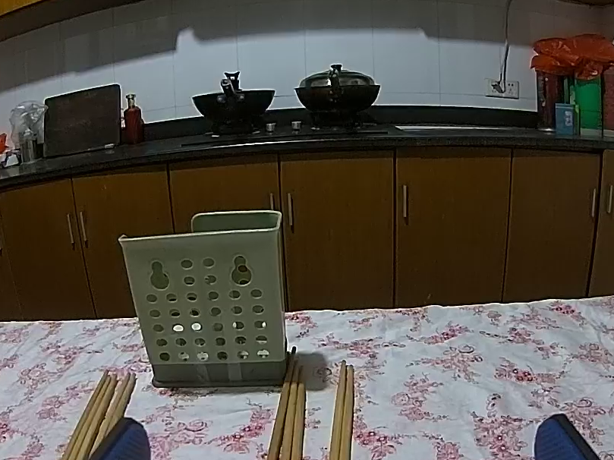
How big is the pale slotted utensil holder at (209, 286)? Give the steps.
Physical size ≈ 15.8 cm
Opposite edges: (200, 213), (206, 385)
Apparent size = √((206 - 200)² + (385 - 213)²) = 172 px
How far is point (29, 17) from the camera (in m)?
1.482
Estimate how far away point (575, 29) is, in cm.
183.8
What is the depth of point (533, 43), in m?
1.870
